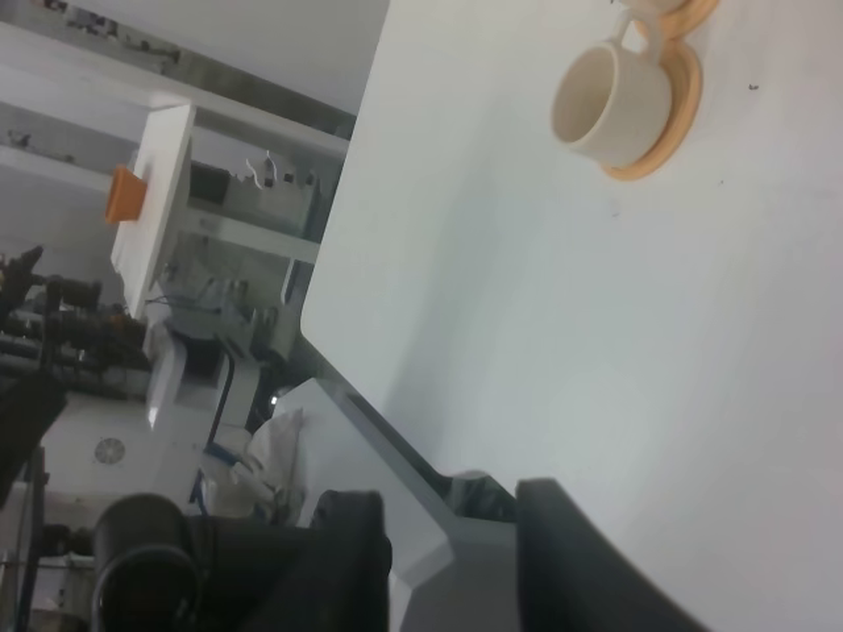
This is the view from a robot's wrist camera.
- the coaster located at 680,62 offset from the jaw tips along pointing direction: 0.289 metres
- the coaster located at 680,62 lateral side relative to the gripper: Right
